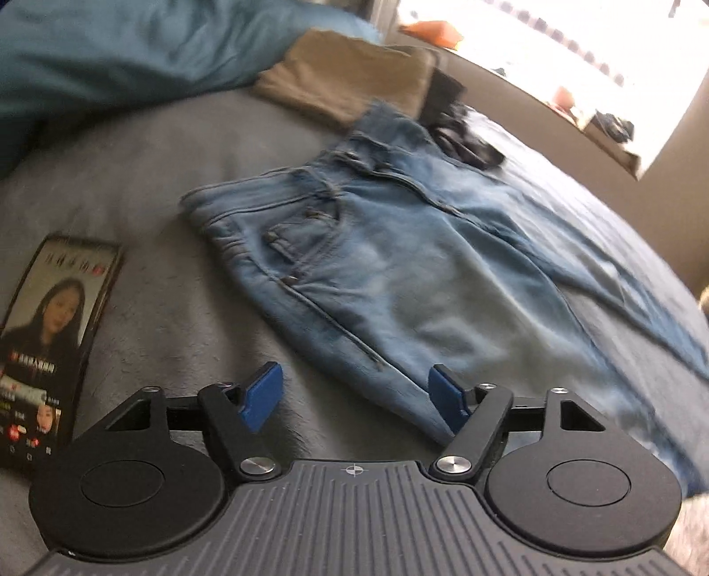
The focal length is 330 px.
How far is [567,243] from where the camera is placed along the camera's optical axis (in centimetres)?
39.5

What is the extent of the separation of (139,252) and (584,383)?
0.361 metres

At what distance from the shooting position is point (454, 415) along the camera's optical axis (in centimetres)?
10.9

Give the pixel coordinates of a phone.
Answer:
[48, 346]

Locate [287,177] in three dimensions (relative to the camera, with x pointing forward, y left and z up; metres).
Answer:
(0.267, 0.058, 0.094)

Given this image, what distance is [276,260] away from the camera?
213 millimetres

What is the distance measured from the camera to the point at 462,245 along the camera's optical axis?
0.263 meters

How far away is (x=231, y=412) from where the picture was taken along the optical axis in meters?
0.081

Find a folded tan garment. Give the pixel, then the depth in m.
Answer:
(349, 75), 0.464 m

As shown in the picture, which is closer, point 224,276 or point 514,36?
point 224,276

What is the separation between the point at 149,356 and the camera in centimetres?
15.1

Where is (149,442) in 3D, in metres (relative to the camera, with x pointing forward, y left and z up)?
(0.061, 0.049, -0.037)

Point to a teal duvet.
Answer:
[111,48]

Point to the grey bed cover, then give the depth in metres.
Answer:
[155,168], 0.246 metres

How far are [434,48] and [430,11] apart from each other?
53.5 centimetres

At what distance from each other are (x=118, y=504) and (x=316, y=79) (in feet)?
1.783

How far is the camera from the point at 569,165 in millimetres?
1272

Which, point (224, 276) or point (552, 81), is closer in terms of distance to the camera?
point (224, 276)

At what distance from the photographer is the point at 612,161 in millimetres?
1150

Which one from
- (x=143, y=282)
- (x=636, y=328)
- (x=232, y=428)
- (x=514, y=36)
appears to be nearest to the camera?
(x=232, y=428)

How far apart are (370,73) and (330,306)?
462 mm
